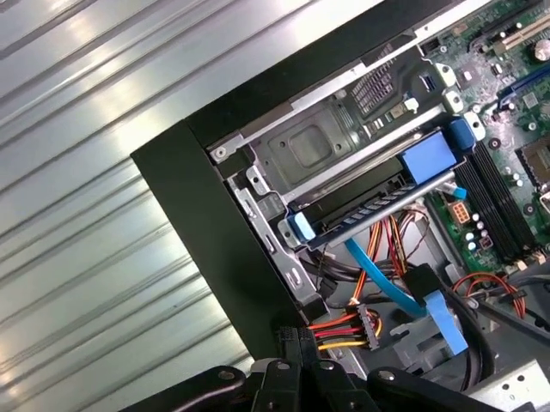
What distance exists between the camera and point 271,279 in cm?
18.2

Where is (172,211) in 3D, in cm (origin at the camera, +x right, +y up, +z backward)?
(-5.4, -0.1, -18.0)

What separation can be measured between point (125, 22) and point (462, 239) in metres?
0.409

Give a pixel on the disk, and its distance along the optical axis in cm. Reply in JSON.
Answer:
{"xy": [369, 206], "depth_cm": 20.3}

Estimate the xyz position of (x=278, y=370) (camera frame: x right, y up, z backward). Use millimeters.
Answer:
(1, -50, -106)

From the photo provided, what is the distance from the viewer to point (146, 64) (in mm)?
349

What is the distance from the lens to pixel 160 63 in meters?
0.349

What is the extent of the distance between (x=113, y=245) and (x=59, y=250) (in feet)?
0.190

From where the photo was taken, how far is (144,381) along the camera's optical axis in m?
0.365

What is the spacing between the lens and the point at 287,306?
0.598 ft

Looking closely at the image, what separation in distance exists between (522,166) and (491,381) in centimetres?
23.3

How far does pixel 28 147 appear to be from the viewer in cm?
35.4

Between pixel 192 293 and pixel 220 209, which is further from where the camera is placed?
pixel 192 293

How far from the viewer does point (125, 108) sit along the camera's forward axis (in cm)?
35.2

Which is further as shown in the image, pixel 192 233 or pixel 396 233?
pixel 396 233

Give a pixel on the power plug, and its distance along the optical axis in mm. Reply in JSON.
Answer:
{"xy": [366, 324], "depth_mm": 182}

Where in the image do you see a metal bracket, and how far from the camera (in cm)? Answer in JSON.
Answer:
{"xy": [319, 146], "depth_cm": 34.8}

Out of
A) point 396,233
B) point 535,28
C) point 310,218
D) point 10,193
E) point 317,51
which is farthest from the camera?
point 10,193

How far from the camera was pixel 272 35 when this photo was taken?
13.65 inches

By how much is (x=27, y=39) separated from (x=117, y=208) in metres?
0.195
